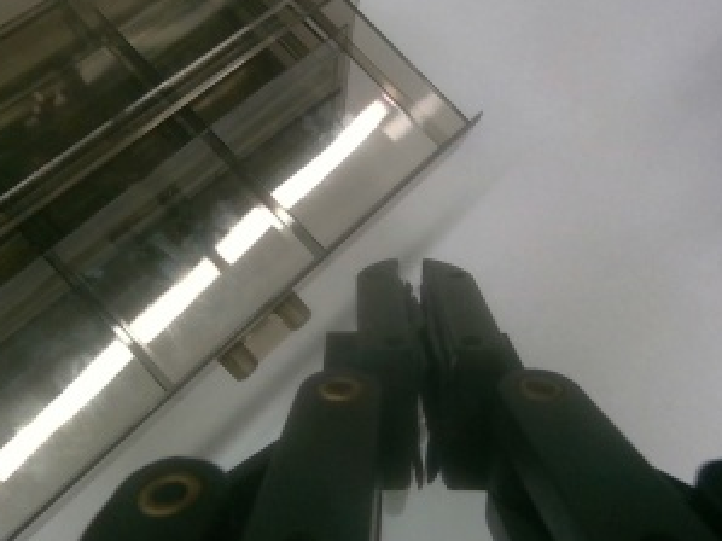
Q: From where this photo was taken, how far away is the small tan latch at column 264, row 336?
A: It's roughly 18.0 cm from the lens.
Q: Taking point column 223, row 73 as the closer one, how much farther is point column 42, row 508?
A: By about 4.6 cm.
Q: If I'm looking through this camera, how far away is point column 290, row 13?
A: Around 19.5 cm.
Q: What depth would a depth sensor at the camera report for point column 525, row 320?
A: 28.3 cm, roughly.
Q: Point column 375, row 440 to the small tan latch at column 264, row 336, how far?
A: It comes to 12.4 cm.
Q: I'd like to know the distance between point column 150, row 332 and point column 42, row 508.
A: Close to 9.0 cm.
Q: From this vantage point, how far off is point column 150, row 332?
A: Roughly 25.7 cm.
